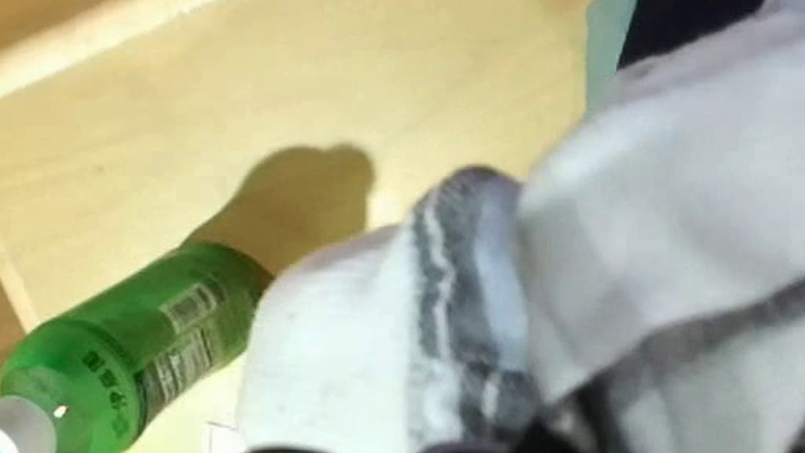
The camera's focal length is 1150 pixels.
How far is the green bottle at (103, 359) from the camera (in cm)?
49.5
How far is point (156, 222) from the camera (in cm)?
63.3
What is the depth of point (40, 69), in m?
0.621
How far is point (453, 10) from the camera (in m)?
0.556
